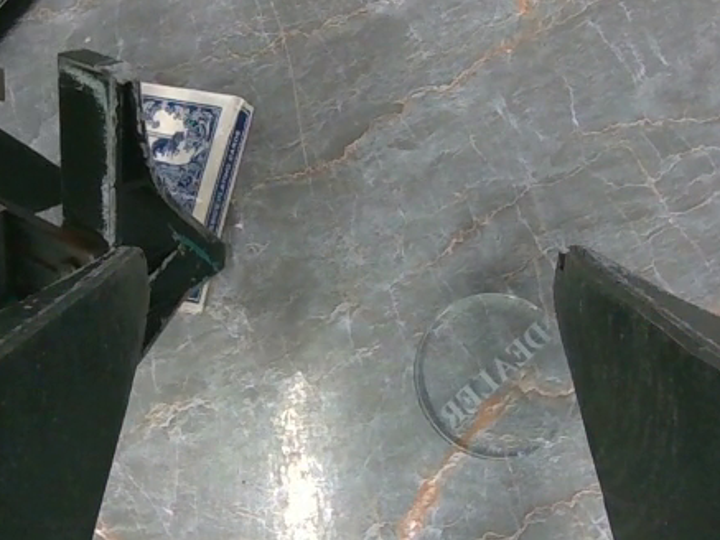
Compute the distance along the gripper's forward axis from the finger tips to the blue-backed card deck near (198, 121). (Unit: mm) 124 millimeters
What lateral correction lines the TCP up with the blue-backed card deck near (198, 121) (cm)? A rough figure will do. 6 centimeters to the left
